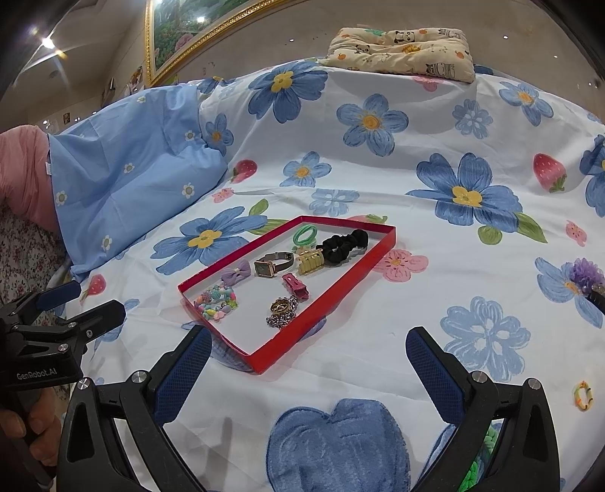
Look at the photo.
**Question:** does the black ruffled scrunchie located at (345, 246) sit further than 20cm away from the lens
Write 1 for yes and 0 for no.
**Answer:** 1

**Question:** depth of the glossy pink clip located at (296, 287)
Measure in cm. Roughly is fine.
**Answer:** 28

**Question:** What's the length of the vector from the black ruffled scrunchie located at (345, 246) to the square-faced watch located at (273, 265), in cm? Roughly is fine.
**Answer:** 11

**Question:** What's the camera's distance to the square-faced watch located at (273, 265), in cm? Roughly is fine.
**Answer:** 34

